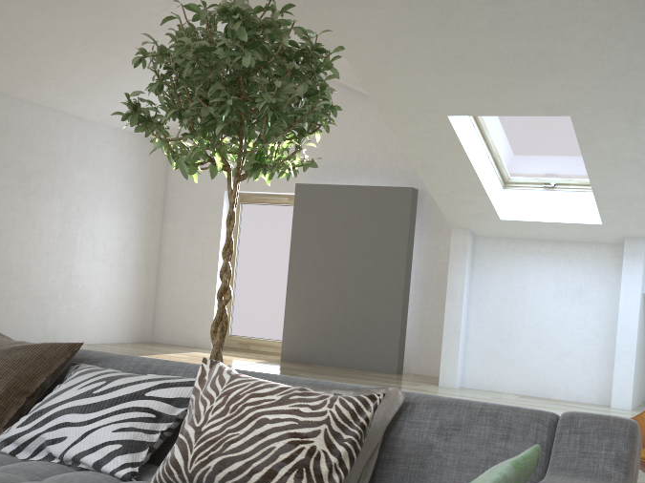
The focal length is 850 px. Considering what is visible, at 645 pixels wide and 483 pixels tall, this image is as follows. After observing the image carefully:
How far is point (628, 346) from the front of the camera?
8.06 metres

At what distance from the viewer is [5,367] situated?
274cm

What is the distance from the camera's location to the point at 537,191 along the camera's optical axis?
8437 millimetres

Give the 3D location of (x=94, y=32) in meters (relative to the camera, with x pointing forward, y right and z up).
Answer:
(9.06, -2.26, 2.09)

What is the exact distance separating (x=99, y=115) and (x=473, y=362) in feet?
18.1

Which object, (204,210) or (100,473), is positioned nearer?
(100,473)

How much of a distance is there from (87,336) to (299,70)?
862 cm

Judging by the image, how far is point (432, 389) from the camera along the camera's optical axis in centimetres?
859

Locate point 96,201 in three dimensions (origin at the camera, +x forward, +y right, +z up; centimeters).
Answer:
(1117, -280, 48)

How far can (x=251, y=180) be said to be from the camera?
11.6 meters

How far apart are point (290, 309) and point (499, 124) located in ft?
13.6

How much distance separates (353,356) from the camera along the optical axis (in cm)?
1030

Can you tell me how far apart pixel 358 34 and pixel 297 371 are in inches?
168

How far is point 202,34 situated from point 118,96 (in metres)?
7.63

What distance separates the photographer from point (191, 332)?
11859mm

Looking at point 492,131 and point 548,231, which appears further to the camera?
point 548,231

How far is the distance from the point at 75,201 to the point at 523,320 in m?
5.65

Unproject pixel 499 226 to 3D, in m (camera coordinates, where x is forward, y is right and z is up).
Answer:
(8.75, 1.85, 0.16)

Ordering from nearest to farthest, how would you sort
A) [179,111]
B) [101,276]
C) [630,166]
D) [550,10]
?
[179,111] < [550,10] < [630,166] < [101,276]

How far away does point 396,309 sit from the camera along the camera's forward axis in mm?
10077

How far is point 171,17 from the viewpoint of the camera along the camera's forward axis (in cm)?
326

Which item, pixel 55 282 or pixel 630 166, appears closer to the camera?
pixel 630 166

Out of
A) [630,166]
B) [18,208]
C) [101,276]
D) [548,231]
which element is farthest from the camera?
[101,276]
